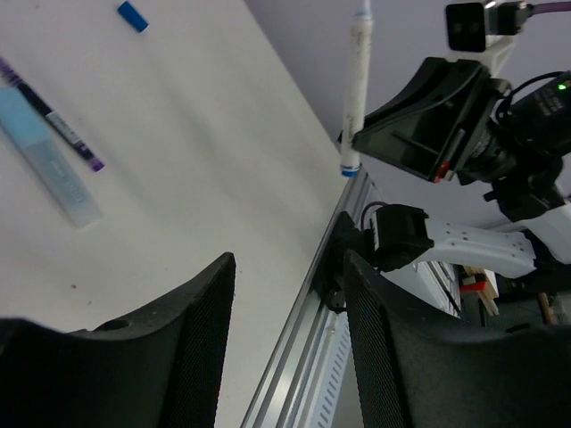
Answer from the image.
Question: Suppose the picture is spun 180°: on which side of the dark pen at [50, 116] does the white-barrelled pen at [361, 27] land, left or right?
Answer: Left.

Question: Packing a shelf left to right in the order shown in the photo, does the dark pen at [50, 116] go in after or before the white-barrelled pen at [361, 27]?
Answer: Before.

